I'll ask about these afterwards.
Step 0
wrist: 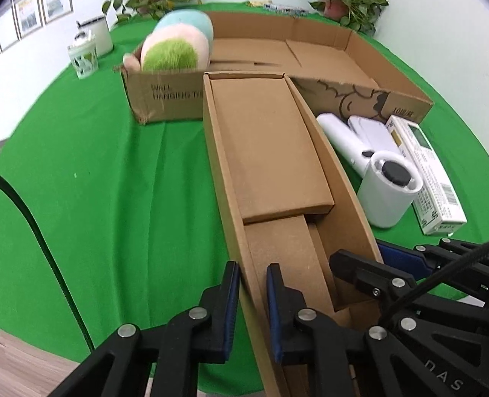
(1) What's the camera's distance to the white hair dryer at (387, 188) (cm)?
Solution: 18.1 centimeters.
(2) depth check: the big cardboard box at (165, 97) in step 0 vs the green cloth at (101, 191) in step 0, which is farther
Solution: The big cardboard box.
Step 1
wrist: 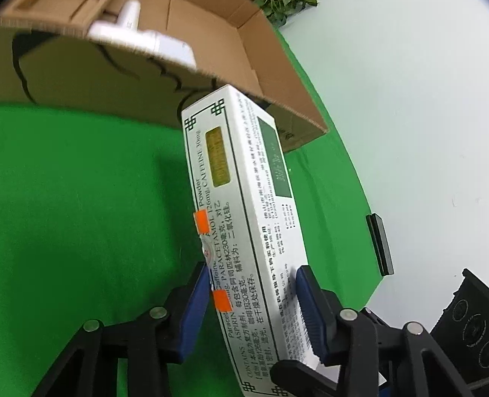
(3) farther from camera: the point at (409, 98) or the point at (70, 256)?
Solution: The point at (409, 98).
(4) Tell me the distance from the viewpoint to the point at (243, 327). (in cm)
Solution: 10.7 centimeters.
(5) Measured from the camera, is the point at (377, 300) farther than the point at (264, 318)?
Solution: Yes.
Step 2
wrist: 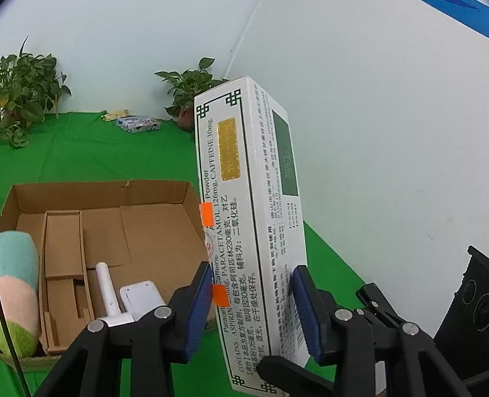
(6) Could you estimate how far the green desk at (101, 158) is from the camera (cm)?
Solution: 66.6 centimeters.
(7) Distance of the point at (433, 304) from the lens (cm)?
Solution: 44.1 centimeters.
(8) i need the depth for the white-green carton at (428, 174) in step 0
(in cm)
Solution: 22.1 centimeters.
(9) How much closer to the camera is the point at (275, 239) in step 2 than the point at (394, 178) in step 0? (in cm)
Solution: 7.6 centimeters.
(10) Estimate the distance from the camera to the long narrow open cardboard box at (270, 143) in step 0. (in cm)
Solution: 17.8 centimeters.
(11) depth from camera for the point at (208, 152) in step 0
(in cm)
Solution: 22.2 centimeters.
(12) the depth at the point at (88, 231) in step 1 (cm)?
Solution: 11.7 centimeters.
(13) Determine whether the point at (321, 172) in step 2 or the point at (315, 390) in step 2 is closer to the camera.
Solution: The point at (315, 390) in step 2.
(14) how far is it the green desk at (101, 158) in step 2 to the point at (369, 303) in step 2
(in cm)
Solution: 94.0 centimeters.
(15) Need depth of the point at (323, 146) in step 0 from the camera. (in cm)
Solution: 17.0 centimeters.
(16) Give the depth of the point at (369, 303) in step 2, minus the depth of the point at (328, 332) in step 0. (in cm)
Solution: 45.7 centimeters.
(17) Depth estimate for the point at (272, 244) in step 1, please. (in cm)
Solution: 11.1 centimeters.
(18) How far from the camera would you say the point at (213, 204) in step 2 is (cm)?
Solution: 11.2 centimeters.
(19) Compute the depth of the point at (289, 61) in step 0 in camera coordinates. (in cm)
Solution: 39.2 centimeters.
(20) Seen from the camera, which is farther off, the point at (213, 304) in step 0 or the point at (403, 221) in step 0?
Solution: The point at (403, 221) in step 0.
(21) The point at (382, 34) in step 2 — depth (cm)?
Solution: 51.6 centimeters.
